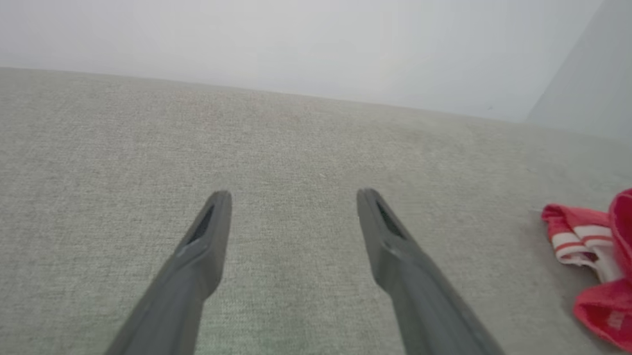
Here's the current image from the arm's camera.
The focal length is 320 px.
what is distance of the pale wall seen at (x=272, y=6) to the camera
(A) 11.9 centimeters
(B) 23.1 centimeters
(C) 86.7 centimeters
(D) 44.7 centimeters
D
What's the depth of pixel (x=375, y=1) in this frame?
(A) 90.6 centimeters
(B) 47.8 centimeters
B
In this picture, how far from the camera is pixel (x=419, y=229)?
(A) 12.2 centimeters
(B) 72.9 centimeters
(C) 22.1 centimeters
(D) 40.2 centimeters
C
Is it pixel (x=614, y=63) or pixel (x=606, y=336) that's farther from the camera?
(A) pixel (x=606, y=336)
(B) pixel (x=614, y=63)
B
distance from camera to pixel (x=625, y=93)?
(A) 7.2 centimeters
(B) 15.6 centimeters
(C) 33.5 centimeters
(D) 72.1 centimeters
D
